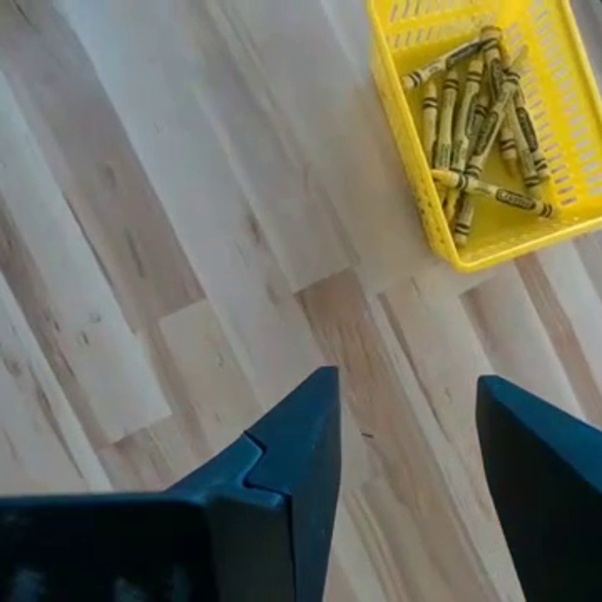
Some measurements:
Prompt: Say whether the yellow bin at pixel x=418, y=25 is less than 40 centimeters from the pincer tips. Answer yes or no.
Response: yes

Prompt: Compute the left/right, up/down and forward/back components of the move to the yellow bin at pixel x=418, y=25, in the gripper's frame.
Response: right: 1.5 centimeters, up: 9.5 centimeters and forward: 24.9 centimeters

